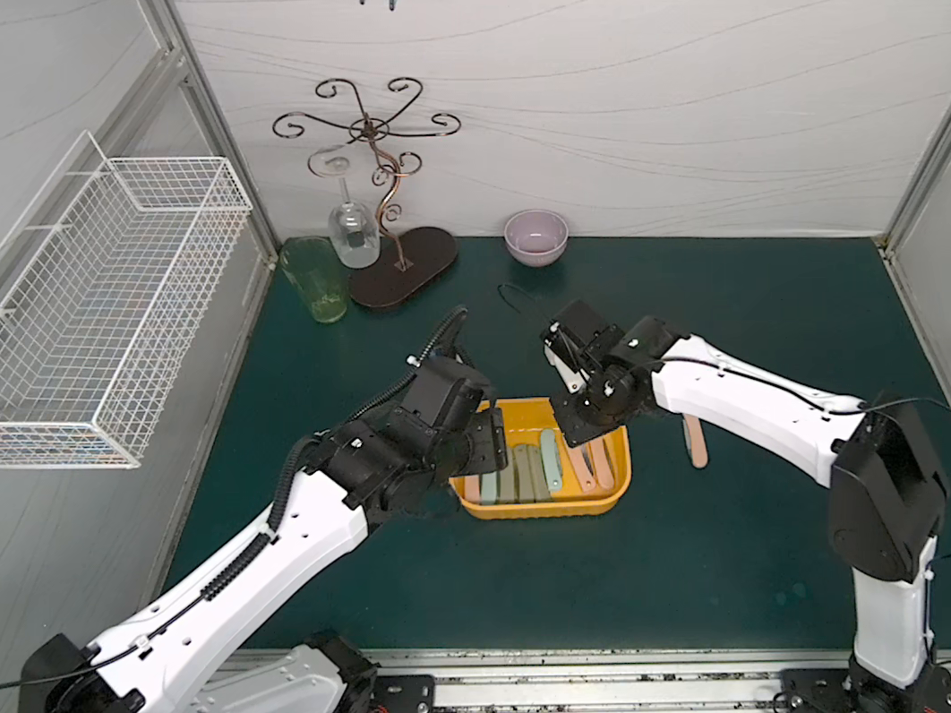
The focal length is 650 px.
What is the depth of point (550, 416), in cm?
79.1
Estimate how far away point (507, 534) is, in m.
0.895
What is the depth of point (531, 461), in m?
0.938
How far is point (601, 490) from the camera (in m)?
0.923
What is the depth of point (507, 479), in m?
0.926
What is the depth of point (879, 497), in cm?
48.6
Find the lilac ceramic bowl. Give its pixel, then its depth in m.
(534, 239), 1.208 m
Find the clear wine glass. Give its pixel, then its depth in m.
(362, 247), 0.943 m
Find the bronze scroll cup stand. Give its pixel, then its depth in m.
(406, 269), 1.179 m
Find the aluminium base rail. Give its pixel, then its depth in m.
(709, 700), 0.768 m
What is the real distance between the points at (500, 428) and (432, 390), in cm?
16.4
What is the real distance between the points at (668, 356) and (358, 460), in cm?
29.0
